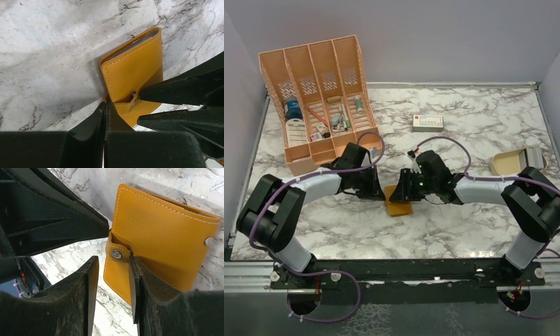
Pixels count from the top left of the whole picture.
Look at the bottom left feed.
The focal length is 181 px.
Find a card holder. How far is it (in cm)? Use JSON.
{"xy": [161, 240], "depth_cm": 12.8}
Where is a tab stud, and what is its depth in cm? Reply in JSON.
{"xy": [116, 254], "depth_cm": 15.7}
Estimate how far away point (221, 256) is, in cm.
12.2
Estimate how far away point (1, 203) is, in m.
0.115
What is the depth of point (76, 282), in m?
0.088
